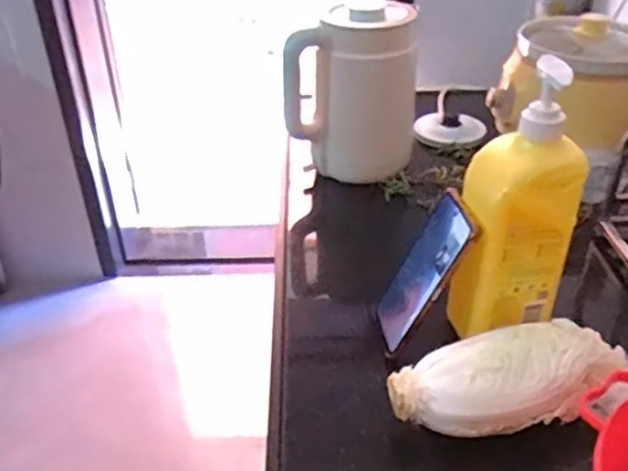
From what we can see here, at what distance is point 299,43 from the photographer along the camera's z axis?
81.3 cm

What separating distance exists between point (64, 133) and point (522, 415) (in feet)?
5.989

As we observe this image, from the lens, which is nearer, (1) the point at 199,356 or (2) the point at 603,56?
(2) the point at 603,56

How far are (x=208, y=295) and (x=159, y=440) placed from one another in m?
0.553

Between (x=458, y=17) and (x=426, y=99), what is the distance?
508 millimetres

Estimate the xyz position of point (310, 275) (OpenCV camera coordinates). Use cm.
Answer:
(-0.5, 6.3, 102.8)

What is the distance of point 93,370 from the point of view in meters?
1.782

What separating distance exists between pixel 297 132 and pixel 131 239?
4.517 feet

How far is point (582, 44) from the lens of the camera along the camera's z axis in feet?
2.947

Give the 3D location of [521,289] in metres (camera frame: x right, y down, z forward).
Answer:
(0.191, 0.050, 0.594)

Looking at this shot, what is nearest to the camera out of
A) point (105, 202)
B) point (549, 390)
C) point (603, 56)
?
point (549, 390)

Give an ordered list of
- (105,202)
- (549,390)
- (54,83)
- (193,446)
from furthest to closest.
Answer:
(105,202) > (54,83) > (193,446) > (549,390)

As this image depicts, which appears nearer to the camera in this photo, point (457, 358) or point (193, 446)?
point (457, 358)

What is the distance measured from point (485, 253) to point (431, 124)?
20.97 inches

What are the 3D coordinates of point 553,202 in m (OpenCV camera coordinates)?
(0.203, -0.028, 0.545)

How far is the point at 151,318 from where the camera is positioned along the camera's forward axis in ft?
6.578

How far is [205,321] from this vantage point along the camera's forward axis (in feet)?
6.853

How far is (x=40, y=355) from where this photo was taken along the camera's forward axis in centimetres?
182.3

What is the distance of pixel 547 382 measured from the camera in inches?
20.25

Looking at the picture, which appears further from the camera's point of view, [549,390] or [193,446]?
[193,446]

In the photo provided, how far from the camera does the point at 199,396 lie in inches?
84.34

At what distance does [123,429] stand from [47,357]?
0.353 m

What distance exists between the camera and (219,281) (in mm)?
2061
